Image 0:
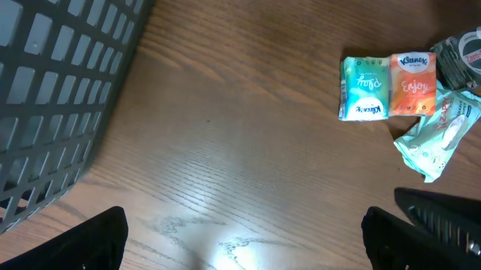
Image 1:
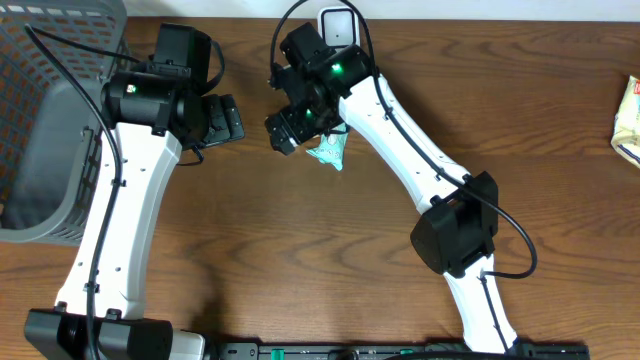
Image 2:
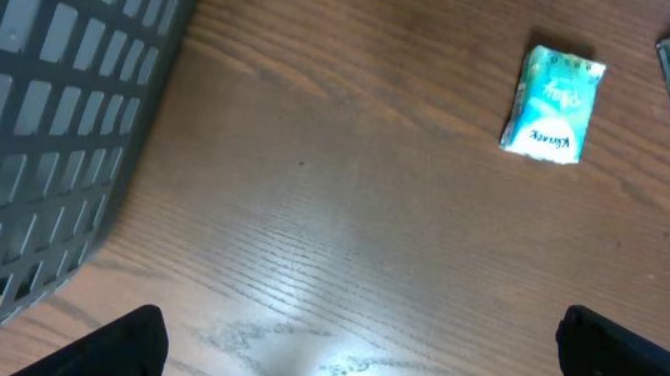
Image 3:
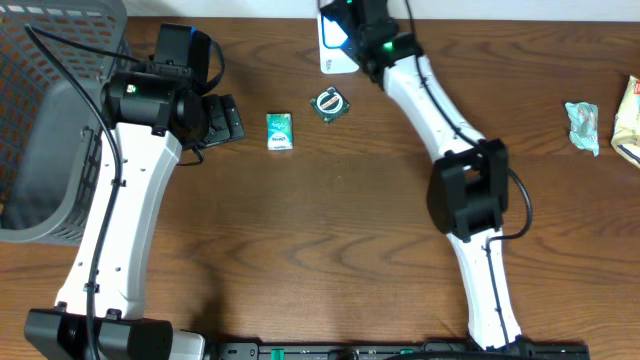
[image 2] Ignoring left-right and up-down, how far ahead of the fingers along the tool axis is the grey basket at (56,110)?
12.3 cm along the approach axis.
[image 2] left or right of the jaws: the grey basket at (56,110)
The answer is left.
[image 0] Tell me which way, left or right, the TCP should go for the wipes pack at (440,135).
Right, as far as I can tell.
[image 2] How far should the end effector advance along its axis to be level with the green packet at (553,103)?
About 20.9 cm, forward only.
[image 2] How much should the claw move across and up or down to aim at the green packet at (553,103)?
You'd go 13.6 cm right and 0.1 cm up.
